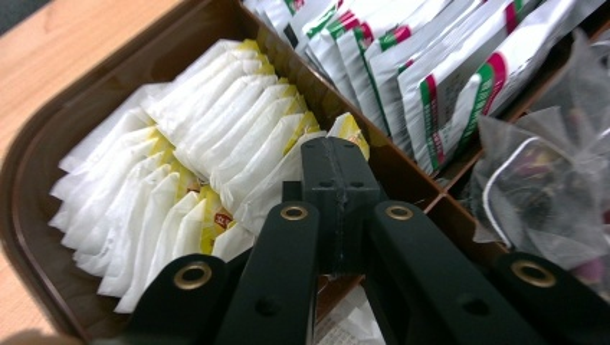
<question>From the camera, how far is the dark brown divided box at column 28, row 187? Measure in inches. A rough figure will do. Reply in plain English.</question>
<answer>The dark brown divided box at column 28, row 187 has a depth from the camera of 5 inches.</answer>
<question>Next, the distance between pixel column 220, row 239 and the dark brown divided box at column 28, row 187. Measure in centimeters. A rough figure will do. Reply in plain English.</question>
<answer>The real-world distance between pixel column 220, row 239 and the dark brown divided box at column 28, row 187 is approximately 7 centimeters.</answer>
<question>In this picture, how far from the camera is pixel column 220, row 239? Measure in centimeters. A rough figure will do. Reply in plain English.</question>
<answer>From the viewpoint of this photo, pixel column 220, row 239 is 13 centimeters away.</answer>
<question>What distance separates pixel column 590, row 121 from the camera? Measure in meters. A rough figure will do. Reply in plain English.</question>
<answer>From where the picture was taken, pixel column 590, row 121 is about 0.12 meters away.</answer>
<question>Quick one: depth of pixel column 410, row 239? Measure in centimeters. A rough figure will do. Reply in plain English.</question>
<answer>Seen from the camera, pixel column 410, row 239 lies at a depth of 7 centimeters.</answer>
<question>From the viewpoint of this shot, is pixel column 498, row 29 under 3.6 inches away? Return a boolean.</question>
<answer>false</answer>
